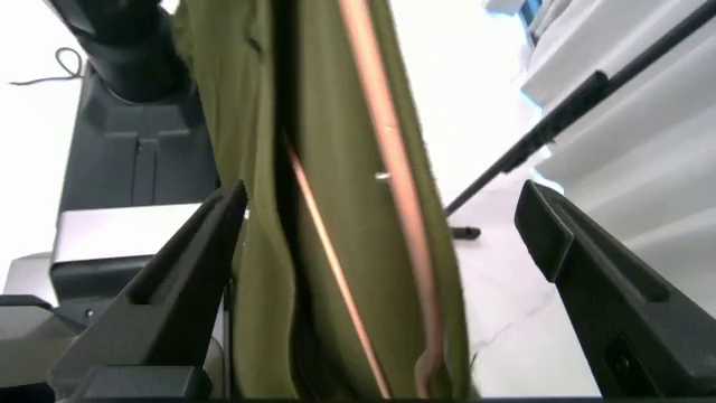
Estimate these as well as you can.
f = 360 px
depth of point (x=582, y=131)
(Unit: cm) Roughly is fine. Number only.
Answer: 126
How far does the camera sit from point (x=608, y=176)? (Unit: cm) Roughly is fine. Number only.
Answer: 120
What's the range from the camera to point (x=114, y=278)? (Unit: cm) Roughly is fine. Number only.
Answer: 33
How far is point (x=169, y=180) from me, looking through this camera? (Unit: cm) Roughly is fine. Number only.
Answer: 36
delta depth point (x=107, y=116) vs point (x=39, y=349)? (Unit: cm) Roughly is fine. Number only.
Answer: 8
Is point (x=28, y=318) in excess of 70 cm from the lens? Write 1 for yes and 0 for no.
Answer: 0
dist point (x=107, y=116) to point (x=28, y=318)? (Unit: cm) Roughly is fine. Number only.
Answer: 20
